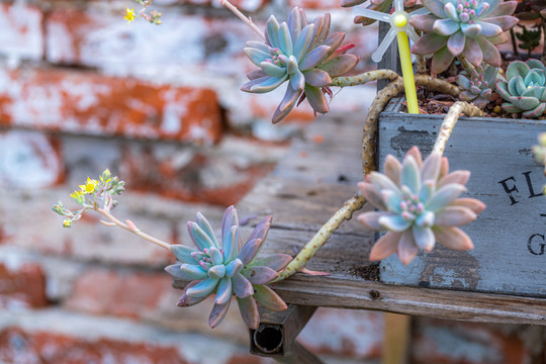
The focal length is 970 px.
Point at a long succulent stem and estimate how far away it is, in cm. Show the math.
Location: (370, 153)
Edges: (279, 280), (419, 76)
Apparent size = √((419 - 279)² + (280 - 76)²) = 247 px
Real size ≈ 19.7 cm
Depth = focal length × real size / apparent size = 970 × 19.7 / 247 = 77.4 cm
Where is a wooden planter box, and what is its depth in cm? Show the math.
Location: (491, 186)
Edges: (459, 119), (508, 293)
Apparent size = √((508 - 459)² + (293 - 119)²) = 181 px
Real size ≈ 13.8 cm
Depth = focal length × real size / apparent size = 970 × 13.8 / 181 = 74.0 cm
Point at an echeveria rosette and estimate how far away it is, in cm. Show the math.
Location: (418, 206)
Edges: (358, 216), (481, 202)
Apparent size = √((481 - 358)² + (216 - 202)²) = 124 px
Real size ≈ 7.7 cm
Depth = focal length × real size / apparent size = 970 × 7.7 / 124 = 60.2 cm
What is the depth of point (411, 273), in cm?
76.9
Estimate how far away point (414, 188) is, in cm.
60.1
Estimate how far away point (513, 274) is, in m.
0.752
